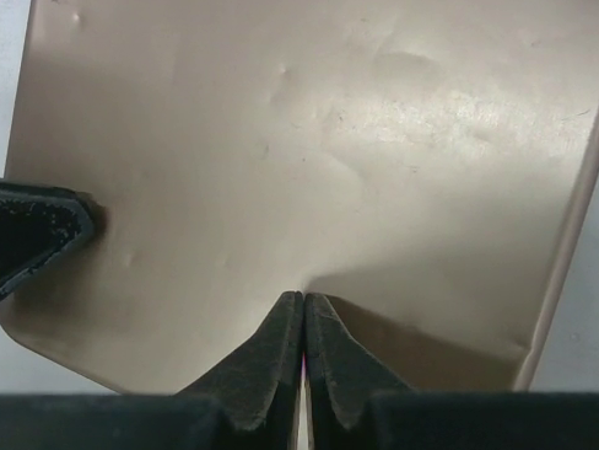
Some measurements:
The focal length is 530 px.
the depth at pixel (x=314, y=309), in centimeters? 12.7 centimeters from the camera.
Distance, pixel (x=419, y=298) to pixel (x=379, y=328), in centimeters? They're about 1.4 centimeters apart.
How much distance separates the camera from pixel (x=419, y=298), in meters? Roughly 0.137 meters.
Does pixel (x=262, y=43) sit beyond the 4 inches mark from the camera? yes
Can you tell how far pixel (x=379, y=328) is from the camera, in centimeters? Its depth is about 14.2 centimeters.
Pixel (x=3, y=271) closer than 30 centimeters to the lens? yes
